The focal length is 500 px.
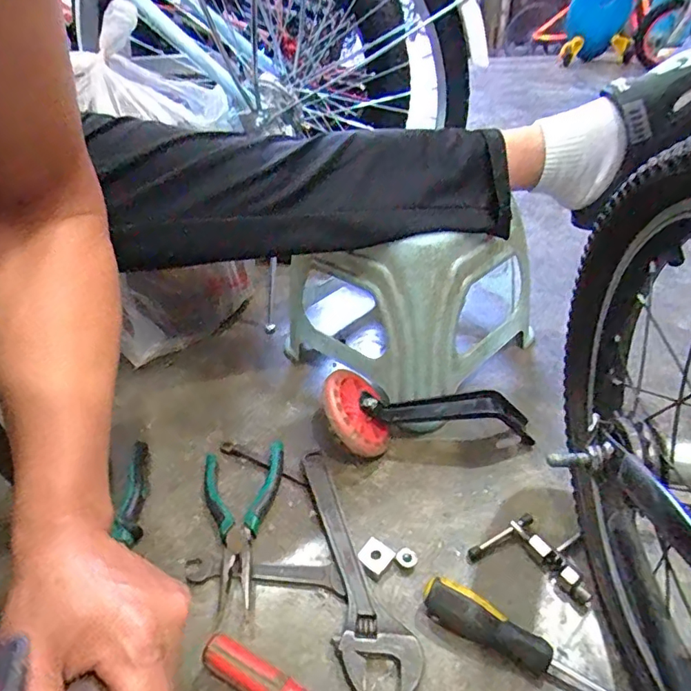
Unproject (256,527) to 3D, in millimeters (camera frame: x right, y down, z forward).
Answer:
(-88, 179, 493)

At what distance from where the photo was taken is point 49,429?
30.3 centimetres

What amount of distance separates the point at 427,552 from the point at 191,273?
475mm

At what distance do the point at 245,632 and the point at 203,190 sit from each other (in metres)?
0.399

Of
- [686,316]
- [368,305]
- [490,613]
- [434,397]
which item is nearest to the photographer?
[686,316]

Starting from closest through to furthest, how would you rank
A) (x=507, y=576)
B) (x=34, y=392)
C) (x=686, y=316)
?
(x=34, y=392)
(x=686, y=316)
(x=507, y=576)

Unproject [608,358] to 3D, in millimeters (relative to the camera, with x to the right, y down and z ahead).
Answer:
(231, 12, 440)

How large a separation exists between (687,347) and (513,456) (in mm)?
245

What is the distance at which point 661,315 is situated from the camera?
37.9 centimetres

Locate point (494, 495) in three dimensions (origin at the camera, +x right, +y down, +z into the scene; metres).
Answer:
(0.156, 0.158, 0.528)

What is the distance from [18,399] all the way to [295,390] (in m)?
0.393

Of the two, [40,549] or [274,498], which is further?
[274,498]

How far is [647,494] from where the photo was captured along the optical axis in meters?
0.256

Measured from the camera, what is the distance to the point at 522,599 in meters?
0.436

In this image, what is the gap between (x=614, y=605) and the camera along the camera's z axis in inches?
16.07

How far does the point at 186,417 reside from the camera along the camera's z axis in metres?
0.648

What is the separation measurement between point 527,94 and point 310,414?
179.8 centimetres

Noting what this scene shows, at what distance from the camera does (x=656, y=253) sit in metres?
0.354

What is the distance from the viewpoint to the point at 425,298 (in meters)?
0.529

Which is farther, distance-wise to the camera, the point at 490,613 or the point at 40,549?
the point at 490,613

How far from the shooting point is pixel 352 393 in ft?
1.839

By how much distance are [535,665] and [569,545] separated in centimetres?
12.3

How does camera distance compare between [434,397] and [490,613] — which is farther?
[434,397]
